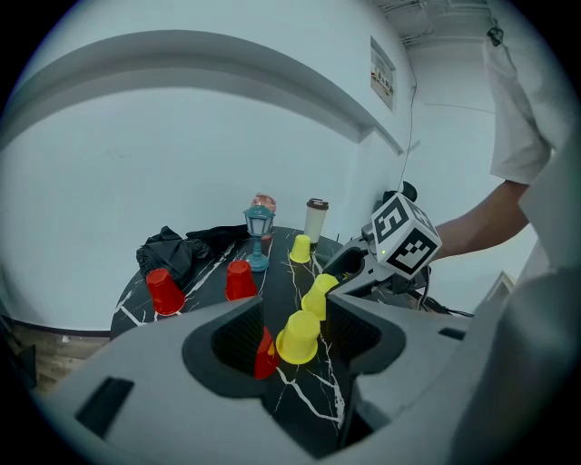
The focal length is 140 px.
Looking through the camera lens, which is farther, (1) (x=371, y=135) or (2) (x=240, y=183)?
(1) (x=371, y=135)

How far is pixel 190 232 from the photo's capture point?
481 mm

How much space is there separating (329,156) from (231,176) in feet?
2.026

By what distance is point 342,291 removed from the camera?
0.199 meters

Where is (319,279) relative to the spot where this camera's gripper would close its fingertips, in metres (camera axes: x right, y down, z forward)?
(0.043, 0.041, 0.137)

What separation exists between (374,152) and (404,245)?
109.0 centimetres

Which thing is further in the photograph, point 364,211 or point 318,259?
point 364,211

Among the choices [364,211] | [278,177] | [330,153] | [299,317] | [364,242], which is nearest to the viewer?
[299,317]

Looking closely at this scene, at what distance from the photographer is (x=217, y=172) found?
51.4 centimetres

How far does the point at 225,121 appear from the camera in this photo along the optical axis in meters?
0.444

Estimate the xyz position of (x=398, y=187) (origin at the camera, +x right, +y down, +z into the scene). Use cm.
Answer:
(113.1, -44.4, 119.8)

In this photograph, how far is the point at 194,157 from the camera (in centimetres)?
44.1

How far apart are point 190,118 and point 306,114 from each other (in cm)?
56.5

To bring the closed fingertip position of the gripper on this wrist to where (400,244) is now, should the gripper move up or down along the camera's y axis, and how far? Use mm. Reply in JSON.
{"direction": "up", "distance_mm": 36}

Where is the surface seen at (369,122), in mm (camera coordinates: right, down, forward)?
(554, -765, 745)

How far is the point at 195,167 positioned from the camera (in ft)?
1.504

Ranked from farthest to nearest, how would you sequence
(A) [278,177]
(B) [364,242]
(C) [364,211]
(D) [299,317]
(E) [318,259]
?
(C) [364,211] > (A) [278,177] > (E) [318,259] > (B) [364,242] > (D) [299,317]

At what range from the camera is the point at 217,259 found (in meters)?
0.394

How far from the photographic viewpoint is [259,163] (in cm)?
59.8

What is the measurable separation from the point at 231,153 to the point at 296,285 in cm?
57.2

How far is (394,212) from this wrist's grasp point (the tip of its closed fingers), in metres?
0.151

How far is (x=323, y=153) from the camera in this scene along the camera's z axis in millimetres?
773

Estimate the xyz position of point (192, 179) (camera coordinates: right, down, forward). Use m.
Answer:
(-0.408, -0.205, 0.467)

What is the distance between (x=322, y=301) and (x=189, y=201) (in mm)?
609

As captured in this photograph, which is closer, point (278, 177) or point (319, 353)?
point (319, 353)

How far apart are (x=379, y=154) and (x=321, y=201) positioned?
0.863 metres

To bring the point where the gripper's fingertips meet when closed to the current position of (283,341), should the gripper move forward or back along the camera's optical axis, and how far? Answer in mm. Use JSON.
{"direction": "forward", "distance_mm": 71}
